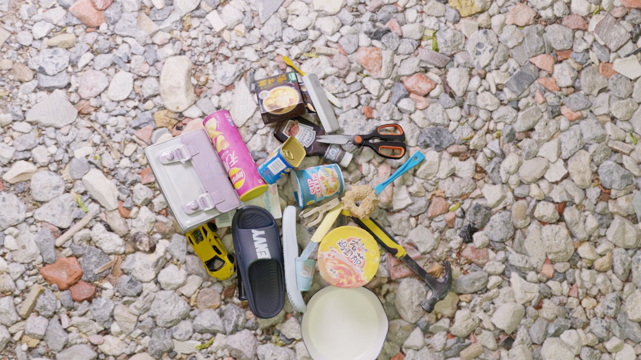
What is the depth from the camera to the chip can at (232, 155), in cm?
106.3
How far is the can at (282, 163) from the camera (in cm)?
105.3
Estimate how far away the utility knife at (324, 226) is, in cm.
104.8
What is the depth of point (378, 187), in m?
1.078
